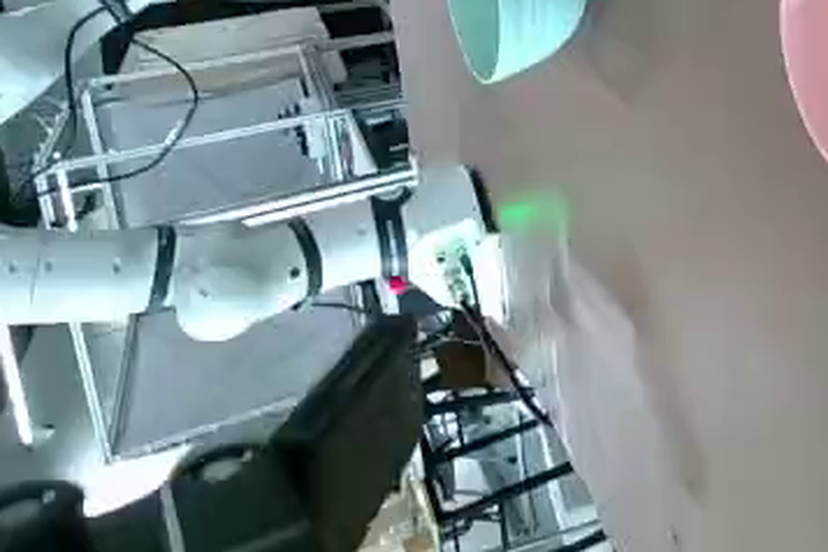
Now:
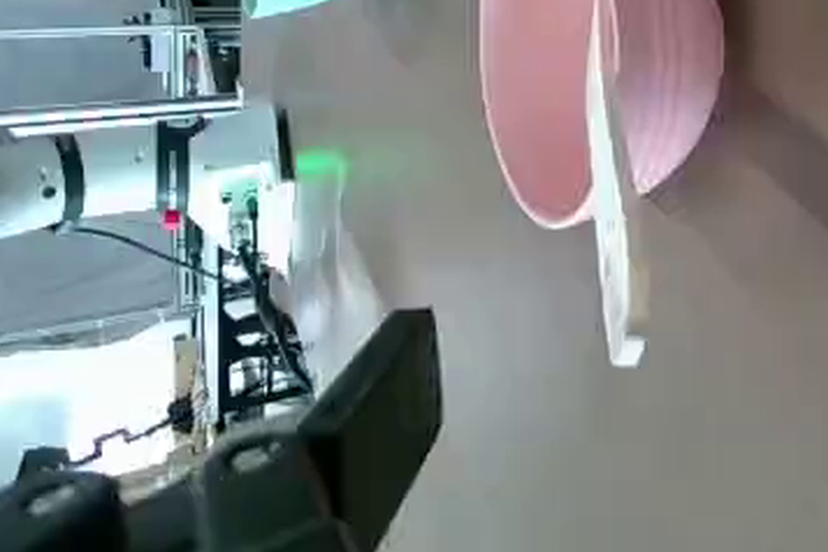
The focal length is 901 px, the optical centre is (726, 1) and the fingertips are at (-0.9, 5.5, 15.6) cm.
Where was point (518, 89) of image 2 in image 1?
[827, 95]
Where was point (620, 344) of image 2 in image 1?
out of view
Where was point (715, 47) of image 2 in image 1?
out of view
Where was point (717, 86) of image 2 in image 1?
out of view
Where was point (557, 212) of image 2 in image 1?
out of view
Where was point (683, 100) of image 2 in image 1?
out of view
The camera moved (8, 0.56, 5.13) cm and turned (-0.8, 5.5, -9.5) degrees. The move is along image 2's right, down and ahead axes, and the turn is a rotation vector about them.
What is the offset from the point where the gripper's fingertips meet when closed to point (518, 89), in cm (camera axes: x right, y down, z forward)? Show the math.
In image 1: (827, 95)
Lens distortion: small
Without the rotation = (827, 95) rotated by (0.8, -5.5, 9.5) degrees = (725, 90)
Parallax in x = 725 − 518 = 207 px
Pixels from centre = 725 − 726 = -1 px
Depth = (focal length × move right − pixels from centre × move ahead) / parallax = (901 × 8 − (-1) × 5.13) / 207 = (7208 − (-5.13)) / 207 = 7213.13 / 207 = 34.8 cm
Right of the camera = (x − centre x) × depth / focal length = (518 − 726) × 34.8 / 901 = -8.0 cm
Down from the camera = (y − centre y) × depth / focal length = (89 − 1) × 34.8 / 901 = 3.4 cm
From the fingertips = (right, down, depth) − fingertips = (-8.0, 3.4, 34.8) − (-0.9, 5.5, 15.6) = (-7.1, -2.1, 19.2) cm
Between the fingers? no
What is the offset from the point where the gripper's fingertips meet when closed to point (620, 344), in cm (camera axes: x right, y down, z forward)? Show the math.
In image 1: out of view, so can't triangulate
Depth ≈ 16.5 cm
Right of the camera = (x − centre x) × depth / focal length = (620 − 726) × 16.5 / 901 = -1.9 cm
Down from the camera = (y − centre y) × depth / focal length = (344 − 1) × 16.5 / 901 = 6.3 cm
From the fingertips = (right, down, depth) − fingertips = (-1.9, 6.3, 16.5) − (-0.9, 5.5, 15.6) = (-1.0, 0.8, 0.9) cm
Between the fingers? maybe
